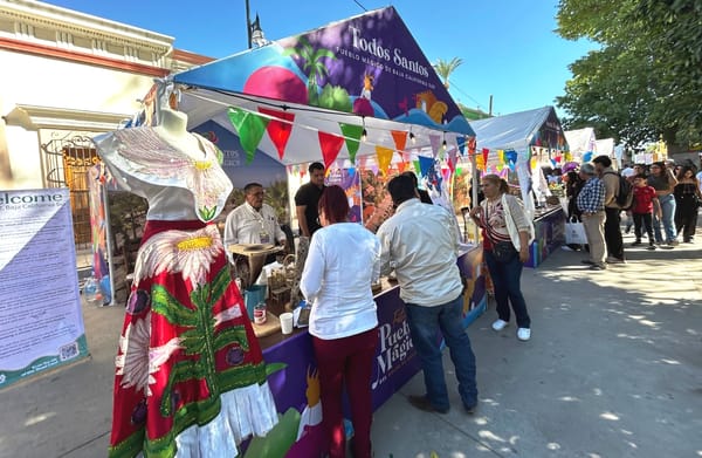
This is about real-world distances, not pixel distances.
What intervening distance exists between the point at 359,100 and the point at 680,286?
5168mm

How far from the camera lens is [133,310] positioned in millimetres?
1317

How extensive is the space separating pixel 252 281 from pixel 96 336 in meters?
2.59

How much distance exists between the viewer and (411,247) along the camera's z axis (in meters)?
2.16

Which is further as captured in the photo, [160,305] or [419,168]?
[419,168]

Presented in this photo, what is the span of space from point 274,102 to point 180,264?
6.05ft

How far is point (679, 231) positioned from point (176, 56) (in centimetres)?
1257

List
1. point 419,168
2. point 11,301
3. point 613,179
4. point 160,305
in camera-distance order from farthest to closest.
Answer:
point 613,179
point 419,168
point 11,301
point 160,305

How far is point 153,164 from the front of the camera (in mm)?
1302

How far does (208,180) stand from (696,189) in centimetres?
929

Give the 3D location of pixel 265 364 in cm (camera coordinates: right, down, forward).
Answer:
(-41, 65, 166)

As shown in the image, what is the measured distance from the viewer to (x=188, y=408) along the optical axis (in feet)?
4.54

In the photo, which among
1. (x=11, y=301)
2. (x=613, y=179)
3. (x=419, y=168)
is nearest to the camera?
(x=11, y=301)

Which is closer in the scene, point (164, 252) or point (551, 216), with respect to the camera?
point (164, 252)

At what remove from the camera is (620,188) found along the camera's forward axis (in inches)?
226

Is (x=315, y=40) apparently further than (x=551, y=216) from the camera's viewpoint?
No

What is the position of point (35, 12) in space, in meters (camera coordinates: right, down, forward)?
(-6.19, -4.25, 6.76)

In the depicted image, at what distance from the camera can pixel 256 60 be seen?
2135 mm

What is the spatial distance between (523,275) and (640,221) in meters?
3.70

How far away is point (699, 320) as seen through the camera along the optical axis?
3674 millimetres

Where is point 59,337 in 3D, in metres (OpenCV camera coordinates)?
(-2.75, 1.02, 3.24)

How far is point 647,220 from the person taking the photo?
273 inches

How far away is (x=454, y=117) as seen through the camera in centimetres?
412
